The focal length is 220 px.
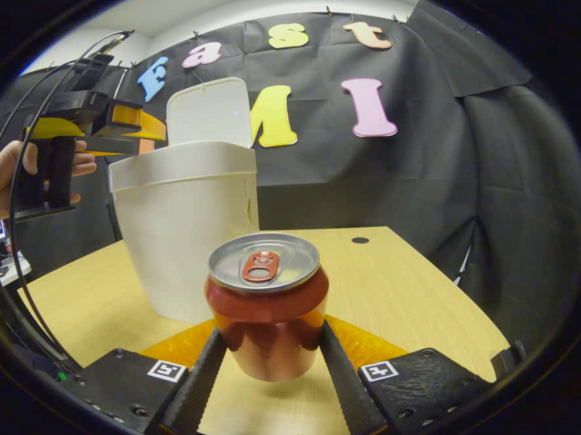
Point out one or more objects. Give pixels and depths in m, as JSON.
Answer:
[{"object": "red pop can", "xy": [266, 311], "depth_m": 0.078}, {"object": "bin", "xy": [187, 232], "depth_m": 0.230}, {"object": "wooden table", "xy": [410, 291], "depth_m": 0.323}]

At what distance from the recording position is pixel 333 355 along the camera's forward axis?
3.40 inches

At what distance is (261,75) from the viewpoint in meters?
0.677

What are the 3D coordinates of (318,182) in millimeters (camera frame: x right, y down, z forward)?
(99, -142, 728)

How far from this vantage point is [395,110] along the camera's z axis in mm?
597

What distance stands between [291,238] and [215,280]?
46 millimetres

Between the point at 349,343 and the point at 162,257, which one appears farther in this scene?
the point at 162,257

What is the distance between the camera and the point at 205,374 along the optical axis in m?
0.066

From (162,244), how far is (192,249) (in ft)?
0.152

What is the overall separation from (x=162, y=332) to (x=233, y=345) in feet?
0.847

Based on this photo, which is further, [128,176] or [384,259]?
[384,259]

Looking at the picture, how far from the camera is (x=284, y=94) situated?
68.3 centimetres

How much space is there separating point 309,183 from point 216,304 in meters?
0.683

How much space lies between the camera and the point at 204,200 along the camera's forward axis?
0.225 m

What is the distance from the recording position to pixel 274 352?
0.283ft

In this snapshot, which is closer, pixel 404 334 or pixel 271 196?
pixel 404 334

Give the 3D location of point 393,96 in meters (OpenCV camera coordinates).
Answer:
(0.394, -0.515, 0.581)

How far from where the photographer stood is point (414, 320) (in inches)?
9.63
